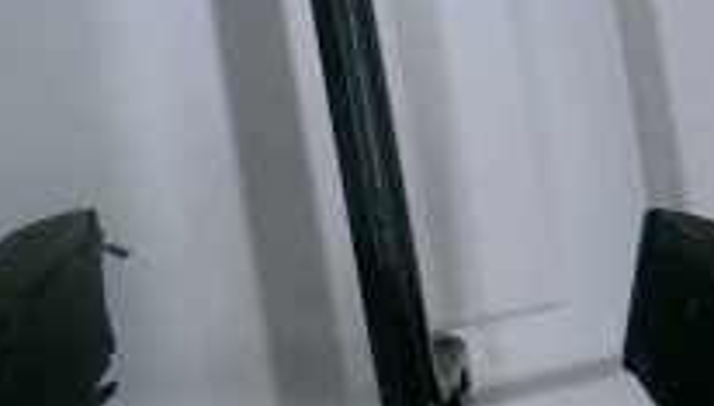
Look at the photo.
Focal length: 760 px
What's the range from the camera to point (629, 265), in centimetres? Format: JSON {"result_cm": 15.9}
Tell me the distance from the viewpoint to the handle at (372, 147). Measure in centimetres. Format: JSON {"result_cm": 10.6}
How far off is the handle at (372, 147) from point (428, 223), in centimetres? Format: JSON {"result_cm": 4.3}
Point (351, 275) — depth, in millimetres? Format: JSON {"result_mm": 138}
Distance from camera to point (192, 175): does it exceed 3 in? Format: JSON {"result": true}
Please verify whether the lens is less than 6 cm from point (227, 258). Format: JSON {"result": false}
